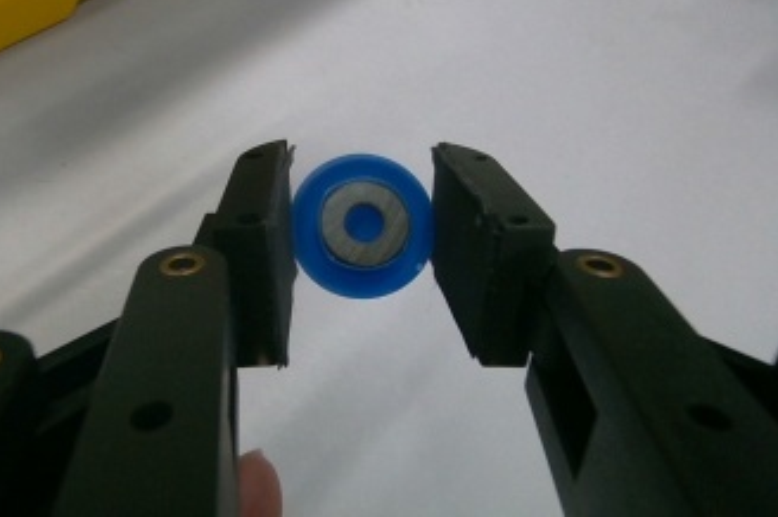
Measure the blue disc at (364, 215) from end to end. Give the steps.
True span ≈ 2.7 cm
Edge pixels: (364, 155), (364, 297)
Apparent span = 297 − 155 = 142 px
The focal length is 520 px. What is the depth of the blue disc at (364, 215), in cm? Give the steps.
Distance = focal length × true span ÷ apparent span = 520 × 2.7 ÷ 142 = 9.9 cm
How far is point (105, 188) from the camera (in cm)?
20.7
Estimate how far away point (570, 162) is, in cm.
23.8
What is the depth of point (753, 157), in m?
0.253
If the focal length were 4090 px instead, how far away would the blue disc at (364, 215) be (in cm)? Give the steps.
Distance = focal length × true span ÷ apparent span = 4090 × 2.7 ÷ 142 = 77.8 cm
